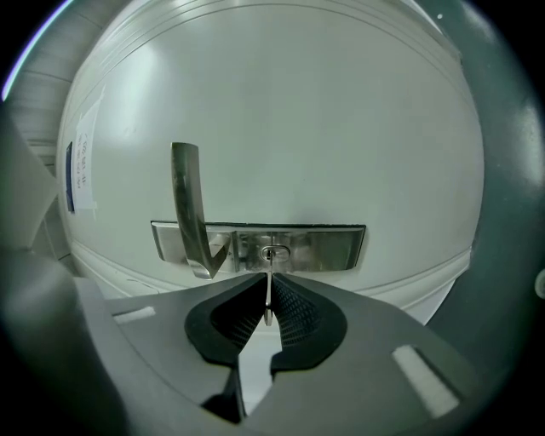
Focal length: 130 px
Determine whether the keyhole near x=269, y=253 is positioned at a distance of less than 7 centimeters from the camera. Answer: no
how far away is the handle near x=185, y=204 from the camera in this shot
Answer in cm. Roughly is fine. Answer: 10 centimeters
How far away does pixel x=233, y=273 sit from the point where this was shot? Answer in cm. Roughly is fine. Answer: 16 centimeters
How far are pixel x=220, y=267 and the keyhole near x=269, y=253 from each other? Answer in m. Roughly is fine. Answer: 0.07 meters
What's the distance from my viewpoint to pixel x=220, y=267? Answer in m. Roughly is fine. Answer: 0.16 meters
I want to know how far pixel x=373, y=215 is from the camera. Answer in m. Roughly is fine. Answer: 0.15 meters
